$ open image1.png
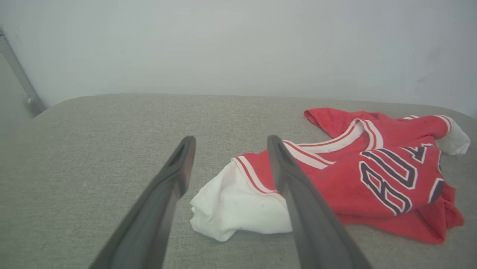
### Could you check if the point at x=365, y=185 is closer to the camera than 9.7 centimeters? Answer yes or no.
No

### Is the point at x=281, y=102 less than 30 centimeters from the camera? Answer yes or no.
No

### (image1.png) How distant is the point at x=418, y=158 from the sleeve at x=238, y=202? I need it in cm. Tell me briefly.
approx 19.8 centimeters

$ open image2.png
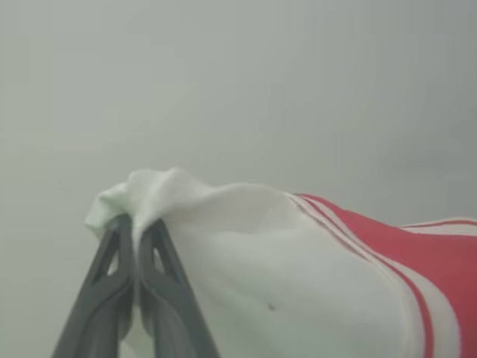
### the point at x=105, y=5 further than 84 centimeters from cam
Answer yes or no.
No

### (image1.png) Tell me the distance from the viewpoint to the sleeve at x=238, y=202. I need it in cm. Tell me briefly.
17.0 centimeters, roughly.

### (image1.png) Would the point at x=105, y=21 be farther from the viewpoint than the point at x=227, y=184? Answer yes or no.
Yes

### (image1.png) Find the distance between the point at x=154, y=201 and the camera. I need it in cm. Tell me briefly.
6.6 centimeters or so.

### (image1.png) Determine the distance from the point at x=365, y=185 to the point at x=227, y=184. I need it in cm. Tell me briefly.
Straight line: 13.4 centimeters.

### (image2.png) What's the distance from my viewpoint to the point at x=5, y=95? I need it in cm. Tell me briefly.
About 55.1 centimeters from the camera.

